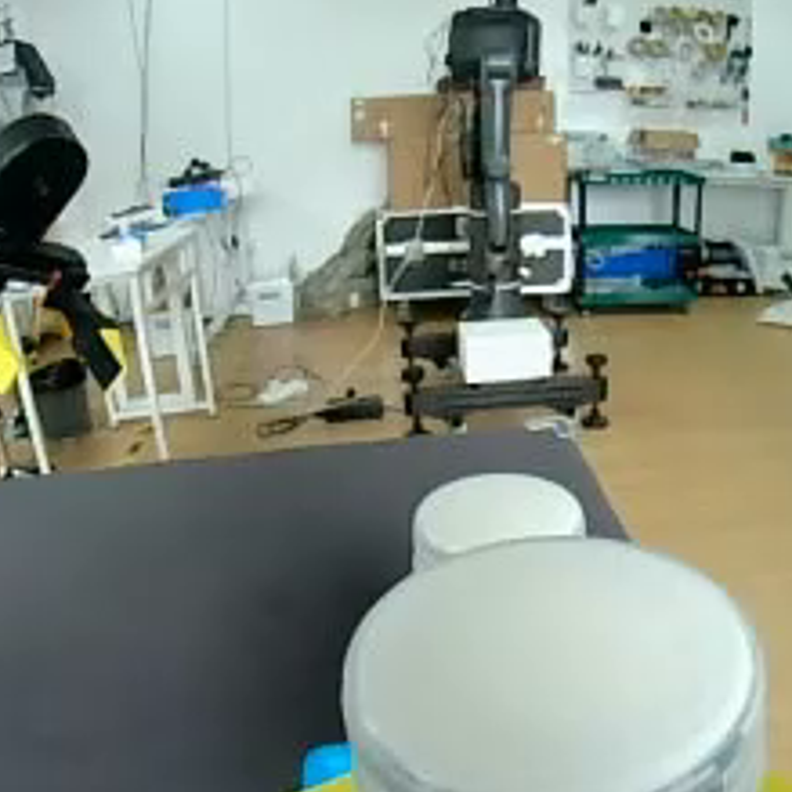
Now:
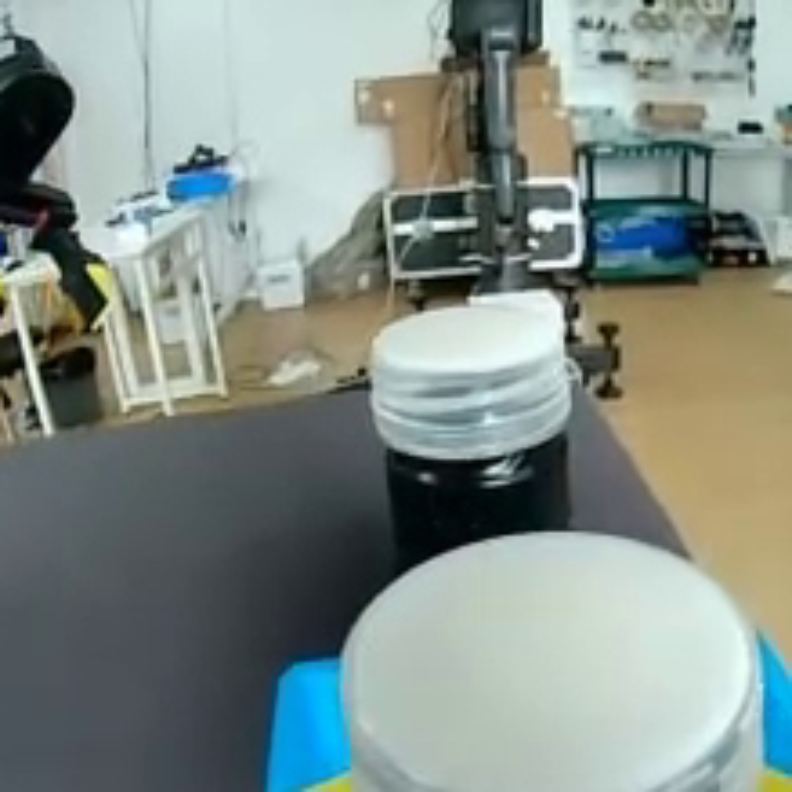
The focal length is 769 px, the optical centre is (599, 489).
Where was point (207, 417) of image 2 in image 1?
[199, 456]
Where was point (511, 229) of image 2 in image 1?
[503, 257]
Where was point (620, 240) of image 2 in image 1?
[610, 267]
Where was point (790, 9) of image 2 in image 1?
[786, 38]
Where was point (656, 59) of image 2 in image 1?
[651, 86]
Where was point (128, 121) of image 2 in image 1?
[124, 132]
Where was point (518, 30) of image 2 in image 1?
[517, 59]
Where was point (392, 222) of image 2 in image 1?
[384, 243]
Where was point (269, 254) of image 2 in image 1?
[260, 271]
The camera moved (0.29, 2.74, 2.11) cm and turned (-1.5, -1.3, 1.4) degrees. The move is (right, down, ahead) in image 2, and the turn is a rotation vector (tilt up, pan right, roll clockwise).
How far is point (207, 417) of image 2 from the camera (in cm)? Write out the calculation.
Match in image 1: (199, 456)
Lens distortion: too large to triangulate
Depth by eye ≈ 61.5 cm
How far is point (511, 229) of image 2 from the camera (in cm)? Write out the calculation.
Match in image 1: (503, 257)
Lens distortion: too large to triangulate
Depth by eye ≈ 239.6 cm
